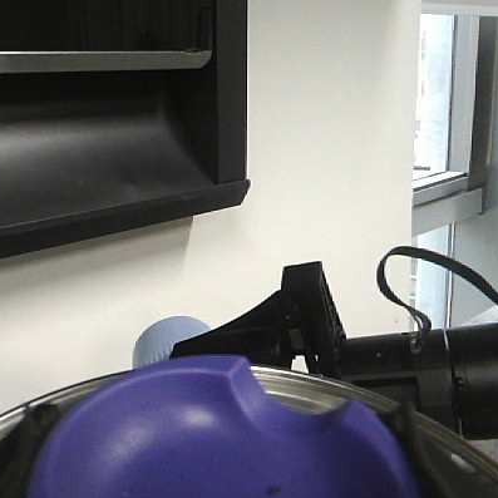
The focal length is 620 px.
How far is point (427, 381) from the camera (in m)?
0.298
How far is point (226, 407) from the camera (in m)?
0.093
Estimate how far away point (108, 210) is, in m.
0.459
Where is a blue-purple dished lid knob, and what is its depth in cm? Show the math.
Position in the image: (183, 488)
Edge pixels: (31, 479), (413, 479)
Size in pixels = 413 − 31 = 382 px
Actual size ≈ 5.0 cm
Depth = focal length × actual size ÷ size in pixels = 620 × 5.0 ÷ 382 = 8.1 cm
